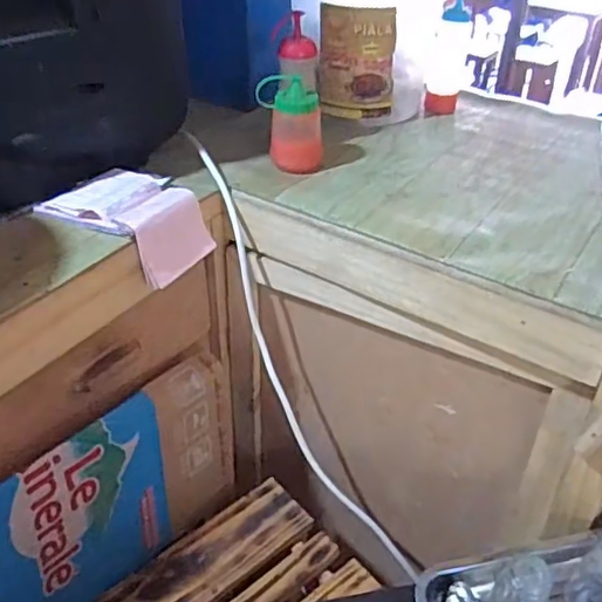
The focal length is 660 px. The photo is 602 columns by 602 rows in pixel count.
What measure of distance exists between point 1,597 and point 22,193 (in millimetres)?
479

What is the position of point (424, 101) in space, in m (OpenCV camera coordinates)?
(0.215, -0.348, 1.144)

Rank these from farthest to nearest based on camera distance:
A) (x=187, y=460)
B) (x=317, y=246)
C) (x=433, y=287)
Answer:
1. (x=187, y=460)
2. (x=317, y=246)
3. (x=433, y=287)

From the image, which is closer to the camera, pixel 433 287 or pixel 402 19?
pixel 433 287

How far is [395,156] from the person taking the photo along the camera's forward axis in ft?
3.24

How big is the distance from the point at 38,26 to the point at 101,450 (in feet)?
1.64

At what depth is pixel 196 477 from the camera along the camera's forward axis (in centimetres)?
97.3

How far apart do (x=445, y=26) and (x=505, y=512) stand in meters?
0.76

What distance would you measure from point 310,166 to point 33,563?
2.021ft

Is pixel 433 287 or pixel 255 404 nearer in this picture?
pixel 433 287

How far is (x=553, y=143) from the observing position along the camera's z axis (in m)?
1.03

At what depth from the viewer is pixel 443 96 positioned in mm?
1144

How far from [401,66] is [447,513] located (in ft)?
2.42

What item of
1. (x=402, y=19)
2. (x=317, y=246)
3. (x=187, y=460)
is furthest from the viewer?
(x=402, y=19)

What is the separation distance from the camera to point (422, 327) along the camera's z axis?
2.712 ft

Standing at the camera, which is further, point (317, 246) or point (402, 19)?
point (402, 19)

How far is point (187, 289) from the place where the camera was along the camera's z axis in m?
0.93

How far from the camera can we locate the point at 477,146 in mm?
1035

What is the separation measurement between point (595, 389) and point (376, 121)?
55.5 cm

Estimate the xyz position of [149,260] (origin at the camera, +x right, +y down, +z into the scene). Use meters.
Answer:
(-0.185, -0.049, 0.803)

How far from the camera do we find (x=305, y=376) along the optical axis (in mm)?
1021

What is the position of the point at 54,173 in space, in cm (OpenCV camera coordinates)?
(-31.9, -16.5, 85.3)

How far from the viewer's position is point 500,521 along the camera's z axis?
0.95 m
